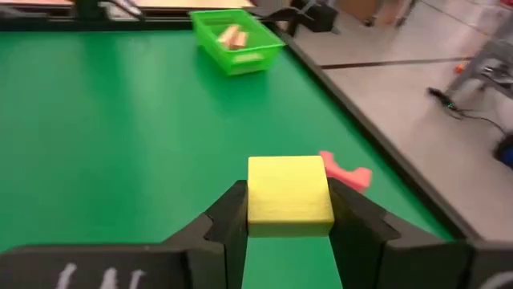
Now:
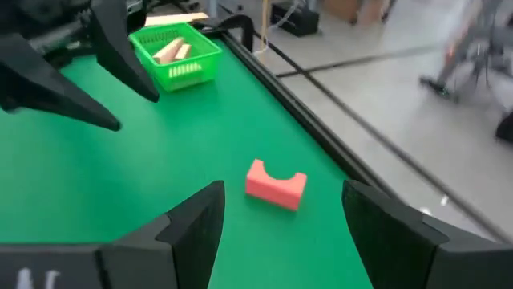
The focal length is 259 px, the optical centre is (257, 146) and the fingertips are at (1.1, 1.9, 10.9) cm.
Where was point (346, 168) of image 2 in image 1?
[395, 166]
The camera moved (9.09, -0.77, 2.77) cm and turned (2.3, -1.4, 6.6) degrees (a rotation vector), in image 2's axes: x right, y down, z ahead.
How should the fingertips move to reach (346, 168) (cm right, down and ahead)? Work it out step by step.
Match in image 1: (395, 166)
Lens distortion: small
Corrected for the turn = (395, 166) rotated by (-2.3, 1.4, -6.6) degrees = (406, 160)
Disparity in x = 406 - 346 = 60 px
Pixels from centre = 406 - 257 = 149 px
Depth = (focal length * move right - pixels from centre * move ahead) / disparity = (259 * 9.09 - 149 * 2.77) / 60 = (2354.31 - 412.73) / 60 = 1941.58 / 60 = 32.4 cm
Right of the camera = (x - centre x) * depth / focal length = (346 - 257) * 32.4 / 259 = 11.1 cm
Down from the camera = (y - centre y) * depth / focal length = (168 - 146) * 32.4 / 259 = 2.8 cm
Offset = (right, down, depth) - fingertips = (11.1, 2.8, 32.4) - (1.1, 1.9, 10.9) = (10.0, 0.9, 21.5) cm
Would the fingertips close on that exact spot? no
